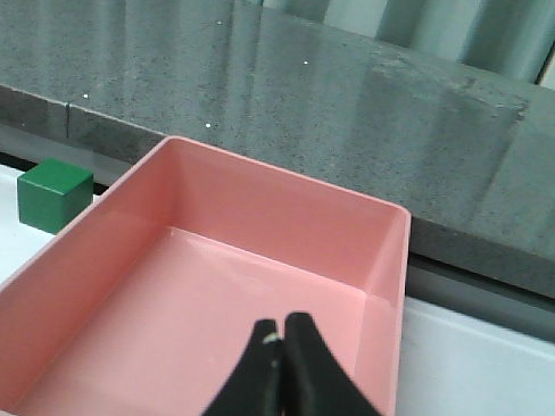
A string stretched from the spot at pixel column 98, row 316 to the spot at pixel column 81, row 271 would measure 5.3 cm.
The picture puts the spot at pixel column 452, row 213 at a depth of 53.2 cm.
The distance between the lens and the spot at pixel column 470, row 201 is 56.0 cm.
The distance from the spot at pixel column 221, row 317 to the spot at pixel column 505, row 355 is 26.6 cm.
